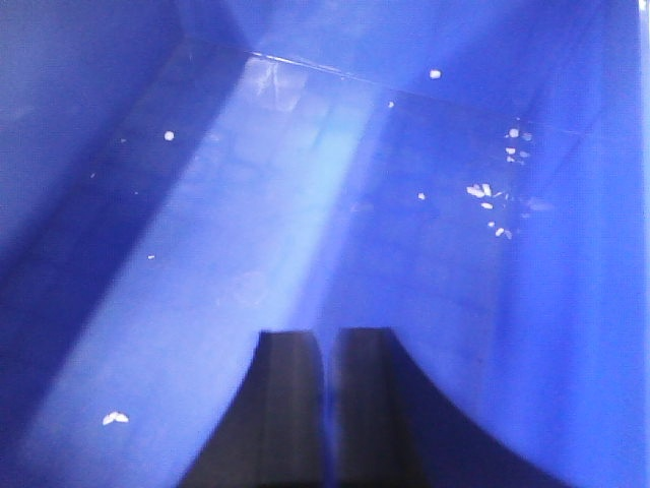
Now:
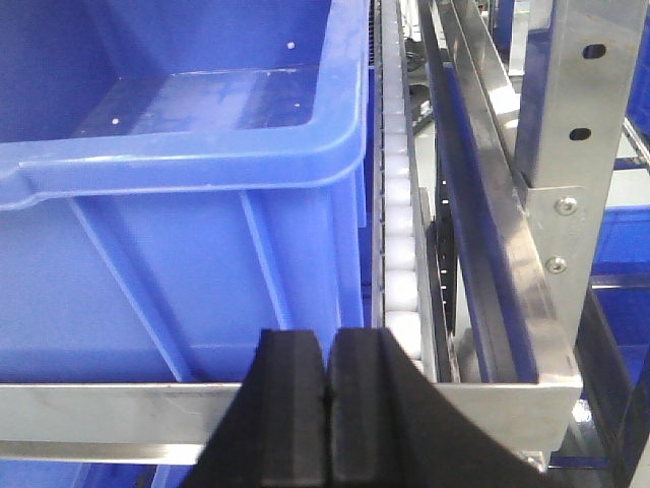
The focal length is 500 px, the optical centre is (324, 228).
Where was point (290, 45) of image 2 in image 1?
[435, 74]
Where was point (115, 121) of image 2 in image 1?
[169, 136]
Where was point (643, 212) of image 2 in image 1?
out of view
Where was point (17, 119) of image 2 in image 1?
[28, 155]
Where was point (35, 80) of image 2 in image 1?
[61, 85]
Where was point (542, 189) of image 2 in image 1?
out of view
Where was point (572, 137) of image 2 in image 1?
out of view
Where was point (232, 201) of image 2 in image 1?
out of view
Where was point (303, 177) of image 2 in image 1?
out of view
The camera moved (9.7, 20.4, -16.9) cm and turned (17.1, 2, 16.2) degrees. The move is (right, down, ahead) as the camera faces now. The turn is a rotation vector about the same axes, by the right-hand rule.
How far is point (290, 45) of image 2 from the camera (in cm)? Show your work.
Match in image 1: (435, 74)
Lens distortion: small
Without the rotation = (435, 74) rotated by (-17.1, -2, -16.2) degrees = (387, 206)
Disparity in y = 206 - 45 = 161 px
Pixels from centre = 206 - 228 = -22 px
Depth = (focal length · move down - pixels from centre · move ahead) / disparity = (500 · 20.4 - (-22) · (-16.9)) / 161 = (10200 - 371.8) / 161 = 9828.2 / 161 = 61.0 cm
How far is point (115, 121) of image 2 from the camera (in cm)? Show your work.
Match in image 1: (169, 136)
Lens distortion: small
Without the rotation = (169, 136) rotated by (-17.1, -2, -16.2) degrees = (151, 335)
Disparity in y = 335 - 121 = 214 px
Pixels from centre = 335 - 228 = 107 px
Depth = (focal length · move down - pixels from centre · move ahead) / disparity = (500 · 20.4 - 107 · (-16.9)) / 214 = (10200 - (-1808.3)) / 214 = 12008.3 / 214 = 56.1 cm
